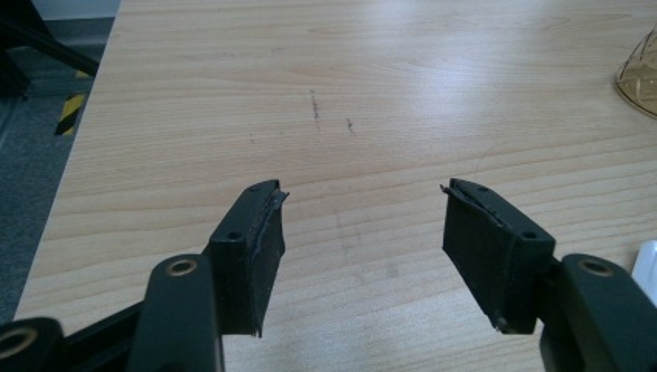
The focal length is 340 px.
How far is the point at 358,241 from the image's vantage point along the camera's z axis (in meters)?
0.172

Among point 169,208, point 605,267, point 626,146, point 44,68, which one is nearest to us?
point 605,267

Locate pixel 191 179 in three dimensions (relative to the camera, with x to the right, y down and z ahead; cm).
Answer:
(-7.8, -0.4, 19.1)

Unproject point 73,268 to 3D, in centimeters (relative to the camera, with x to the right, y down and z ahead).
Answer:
(-12.0, 3.9, 15.7)

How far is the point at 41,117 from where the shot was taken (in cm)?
109.1

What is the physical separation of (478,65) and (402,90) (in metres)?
0.075

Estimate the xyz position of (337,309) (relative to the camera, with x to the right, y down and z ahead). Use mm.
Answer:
(4, 55, 152)

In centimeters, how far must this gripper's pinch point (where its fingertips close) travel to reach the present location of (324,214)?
6.9

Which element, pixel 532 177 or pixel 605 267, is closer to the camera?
pixel 605 267

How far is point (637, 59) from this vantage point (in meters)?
0.250

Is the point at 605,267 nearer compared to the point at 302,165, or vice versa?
the point at 605,267

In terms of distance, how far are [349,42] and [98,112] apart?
0.631ft

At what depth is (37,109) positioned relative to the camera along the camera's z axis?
1109mm

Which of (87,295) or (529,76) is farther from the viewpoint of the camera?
(529,76)

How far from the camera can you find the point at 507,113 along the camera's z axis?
23.6 cm

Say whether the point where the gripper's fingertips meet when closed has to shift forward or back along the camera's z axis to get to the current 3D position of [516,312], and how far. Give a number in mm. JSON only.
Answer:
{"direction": "back", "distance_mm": 38}

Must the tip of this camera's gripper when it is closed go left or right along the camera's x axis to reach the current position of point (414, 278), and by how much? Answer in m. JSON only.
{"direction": "right", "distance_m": 0.032}

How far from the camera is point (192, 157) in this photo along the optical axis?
20.0cm

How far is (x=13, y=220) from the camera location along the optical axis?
0.868m

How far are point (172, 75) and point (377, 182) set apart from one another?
0.554ft

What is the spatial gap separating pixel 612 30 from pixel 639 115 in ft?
0.419

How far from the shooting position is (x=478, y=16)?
31.8 cm

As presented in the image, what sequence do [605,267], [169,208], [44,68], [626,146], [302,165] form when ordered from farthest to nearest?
[44,68], [626,146], [302,165], [169,208], [605,267]

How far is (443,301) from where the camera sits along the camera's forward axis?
0.510 feet

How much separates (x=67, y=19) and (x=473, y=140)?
144.7 cm

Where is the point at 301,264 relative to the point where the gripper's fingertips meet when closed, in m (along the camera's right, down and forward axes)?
(-0.023, 0.030, 0.050)

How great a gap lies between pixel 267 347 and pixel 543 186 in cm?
17.7
